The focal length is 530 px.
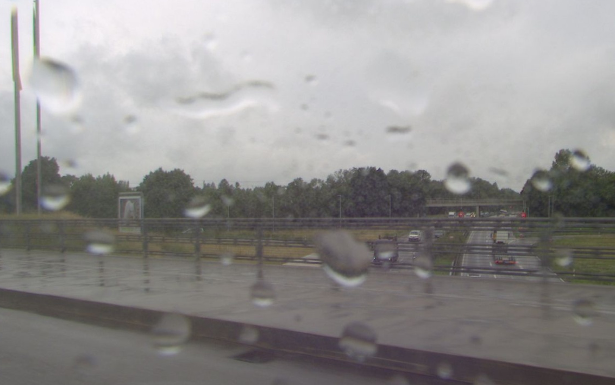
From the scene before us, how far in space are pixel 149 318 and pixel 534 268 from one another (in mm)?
6081

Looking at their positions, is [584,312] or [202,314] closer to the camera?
[584,312]

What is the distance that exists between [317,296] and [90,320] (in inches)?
130

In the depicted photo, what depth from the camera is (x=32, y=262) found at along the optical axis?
569 inches

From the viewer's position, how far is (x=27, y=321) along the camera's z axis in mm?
8077

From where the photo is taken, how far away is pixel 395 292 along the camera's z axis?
8055 millimetres

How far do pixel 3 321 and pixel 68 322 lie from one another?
1010mm

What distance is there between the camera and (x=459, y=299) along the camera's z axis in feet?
24.1

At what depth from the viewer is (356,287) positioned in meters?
8.86

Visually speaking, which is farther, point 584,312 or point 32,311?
point 32,311

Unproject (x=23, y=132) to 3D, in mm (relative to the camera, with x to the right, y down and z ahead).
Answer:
(-26568, -5290, 54158)

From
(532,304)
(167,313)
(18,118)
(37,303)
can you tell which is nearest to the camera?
(532,304)

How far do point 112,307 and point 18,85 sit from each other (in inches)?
1827

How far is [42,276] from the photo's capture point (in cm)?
1165

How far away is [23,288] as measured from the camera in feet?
32.9

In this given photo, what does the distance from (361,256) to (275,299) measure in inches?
128

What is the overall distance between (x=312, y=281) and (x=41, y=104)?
49.5 meters

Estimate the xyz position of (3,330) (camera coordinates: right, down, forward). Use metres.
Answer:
(-3.94, 1.75, 7.44)

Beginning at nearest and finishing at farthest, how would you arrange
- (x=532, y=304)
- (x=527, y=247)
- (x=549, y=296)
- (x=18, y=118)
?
1. (x=532, y=304)
2. (x=549, y=296)
3. (x=527, y=247)
4. (x=18, y=118)

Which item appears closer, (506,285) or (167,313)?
(167,313)

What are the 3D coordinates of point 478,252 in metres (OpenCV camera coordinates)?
(3.07, 1.03, 9.23)

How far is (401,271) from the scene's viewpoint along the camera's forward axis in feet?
34.2

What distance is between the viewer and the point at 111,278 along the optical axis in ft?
36.4
